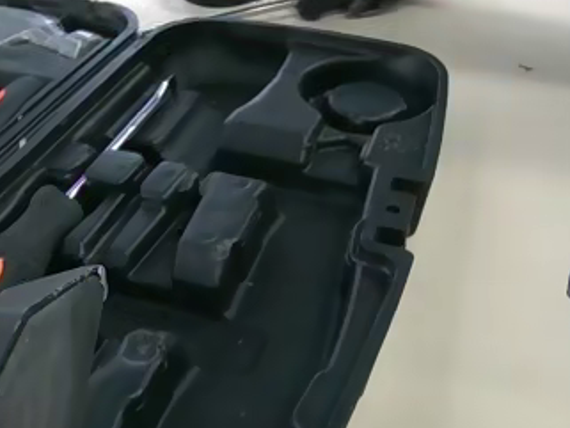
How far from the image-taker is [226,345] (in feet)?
0.687

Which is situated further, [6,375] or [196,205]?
[196,205]

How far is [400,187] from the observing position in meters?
0.236

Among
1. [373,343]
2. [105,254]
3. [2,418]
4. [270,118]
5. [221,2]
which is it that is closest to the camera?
[2,418]

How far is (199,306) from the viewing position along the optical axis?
0.713ft

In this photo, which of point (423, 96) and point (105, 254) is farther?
point (423, 96)

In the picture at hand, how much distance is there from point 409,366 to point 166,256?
8.4cm

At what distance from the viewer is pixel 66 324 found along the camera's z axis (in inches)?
3.42

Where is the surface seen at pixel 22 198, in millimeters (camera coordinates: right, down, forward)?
(-90, -5, 243)

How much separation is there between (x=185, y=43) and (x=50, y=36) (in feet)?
0.215

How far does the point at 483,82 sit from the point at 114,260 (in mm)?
209

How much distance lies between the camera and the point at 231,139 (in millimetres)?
269

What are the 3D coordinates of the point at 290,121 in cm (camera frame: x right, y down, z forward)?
(0.2, -3.5, 27.4)

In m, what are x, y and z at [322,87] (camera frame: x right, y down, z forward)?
(0.016, -0.054, 0.305)

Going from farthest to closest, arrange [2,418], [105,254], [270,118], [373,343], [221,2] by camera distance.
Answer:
[221,2] > [270,118] > [105,254] > [373,343] > [2,418]

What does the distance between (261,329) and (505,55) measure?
0.223 metres

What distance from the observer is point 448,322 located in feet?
0.738

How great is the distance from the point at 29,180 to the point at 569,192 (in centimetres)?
20.4

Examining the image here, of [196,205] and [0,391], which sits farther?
[196,205]

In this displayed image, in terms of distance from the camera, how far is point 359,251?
0.691 ft

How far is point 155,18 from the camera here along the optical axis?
39.3 centimetres

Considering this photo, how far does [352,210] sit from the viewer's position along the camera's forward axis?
0.255 metres

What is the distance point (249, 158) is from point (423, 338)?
94 millimetres
